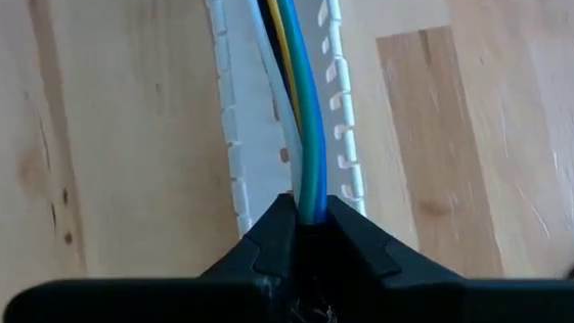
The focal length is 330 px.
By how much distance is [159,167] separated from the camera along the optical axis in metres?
0.17

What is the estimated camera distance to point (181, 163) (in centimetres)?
16.7

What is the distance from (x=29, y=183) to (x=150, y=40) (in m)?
0.09

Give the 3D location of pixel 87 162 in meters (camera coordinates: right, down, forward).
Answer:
(-0.100, 0.000, 0.162)

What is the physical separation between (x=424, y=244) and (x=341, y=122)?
0.08m

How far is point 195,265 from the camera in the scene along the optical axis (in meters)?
0.17

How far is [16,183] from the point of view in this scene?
0.521 ft

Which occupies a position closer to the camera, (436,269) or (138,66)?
(436,269)

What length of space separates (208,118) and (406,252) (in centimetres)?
12.6

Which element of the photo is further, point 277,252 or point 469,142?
point 469,142

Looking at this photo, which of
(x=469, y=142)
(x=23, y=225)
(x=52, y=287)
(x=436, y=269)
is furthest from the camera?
(x=469, y=142)

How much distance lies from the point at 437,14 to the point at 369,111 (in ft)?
0.22

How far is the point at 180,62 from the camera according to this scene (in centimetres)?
16.8

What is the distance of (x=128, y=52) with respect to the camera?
0.17m

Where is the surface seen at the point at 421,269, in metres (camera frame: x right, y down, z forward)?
(0.025, 0.020, 0.063)

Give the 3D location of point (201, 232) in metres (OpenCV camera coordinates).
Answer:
(-0.044, 0.036, 0.168)

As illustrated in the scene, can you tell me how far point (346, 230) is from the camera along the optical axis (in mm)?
80

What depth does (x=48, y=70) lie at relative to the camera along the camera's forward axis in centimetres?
16.1

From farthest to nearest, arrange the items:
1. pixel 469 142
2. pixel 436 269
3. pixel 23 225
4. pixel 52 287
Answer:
pixel 469 142 → pixel 23 225 → pixel 436 269 → pixel 52 287

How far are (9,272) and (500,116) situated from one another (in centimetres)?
26.8

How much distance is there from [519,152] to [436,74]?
2.52 inches

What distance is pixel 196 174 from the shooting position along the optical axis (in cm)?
16.8
